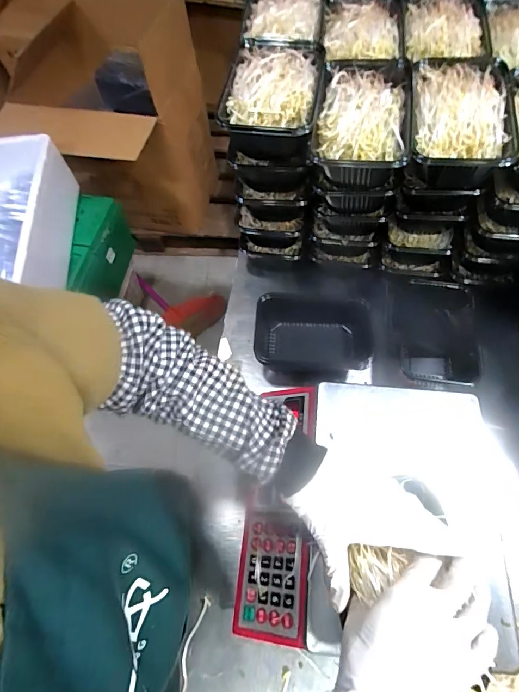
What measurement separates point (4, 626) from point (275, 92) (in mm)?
535

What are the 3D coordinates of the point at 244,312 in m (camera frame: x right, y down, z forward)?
(-0.024, -0.065, 0.709)

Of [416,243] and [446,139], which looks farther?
[416,243]

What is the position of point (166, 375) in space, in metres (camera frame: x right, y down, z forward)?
(-0.082, 0.025, 0.360)

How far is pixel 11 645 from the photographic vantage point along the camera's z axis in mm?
179

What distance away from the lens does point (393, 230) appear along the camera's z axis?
62.5cm

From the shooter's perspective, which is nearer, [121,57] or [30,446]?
[30,446]

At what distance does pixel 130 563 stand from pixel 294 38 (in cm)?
64.6

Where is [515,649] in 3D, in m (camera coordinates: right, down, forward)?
(0.265, 0.310, 0.394)

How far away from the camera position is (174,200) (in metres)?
1.482

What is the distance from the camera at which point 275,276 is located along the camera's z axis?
0.737 metres

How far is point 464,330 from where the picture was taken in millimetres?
636

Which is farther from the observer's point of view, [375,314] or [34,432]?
[375,314]

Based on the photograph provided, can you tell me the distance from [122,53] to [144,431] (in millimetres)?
1400

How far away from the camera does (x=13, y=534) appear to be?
0.188 m

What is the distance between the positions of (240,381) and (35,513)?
21.2cm

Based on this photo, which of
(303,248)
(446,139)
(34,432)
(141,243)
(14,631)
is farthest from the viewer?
(141,243)

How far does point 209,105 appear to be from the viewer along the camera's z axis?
190.9cm

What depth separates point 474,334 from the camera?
0.633 metres

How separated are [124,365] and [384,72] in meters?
0.484

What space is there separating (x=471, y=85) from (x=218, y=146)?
63.48 inches

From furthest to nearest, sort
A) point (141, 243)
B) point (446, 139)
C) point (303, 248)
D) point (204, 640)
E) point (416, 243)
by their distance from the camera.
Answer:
point (141, 243) > point (303, 248) > point (416, 243) > point (204, 640) > point (446, 139)

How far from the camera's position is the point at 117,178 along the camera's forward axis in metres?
1.450
